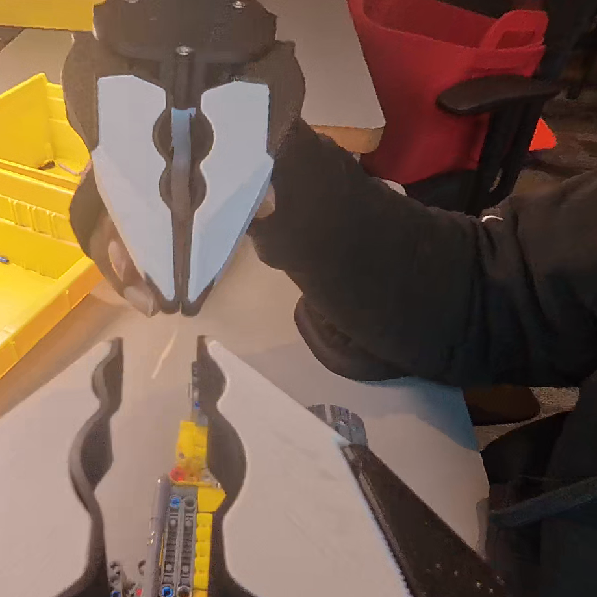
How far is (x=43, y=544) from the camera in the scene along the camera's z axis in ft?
0.210

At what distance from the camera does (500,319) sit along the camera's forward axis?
436 mm

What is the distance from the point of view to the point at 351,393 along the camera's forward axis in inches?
18.74

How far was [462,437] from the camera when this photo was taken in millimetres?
460

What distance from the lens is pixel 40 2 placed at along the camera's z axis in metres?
0.916

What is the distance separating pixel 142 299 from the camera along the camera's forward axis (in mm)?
214

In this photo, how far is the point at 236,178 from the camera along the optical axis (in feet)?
0.585

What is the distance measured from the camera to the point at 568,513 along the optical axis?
325mm
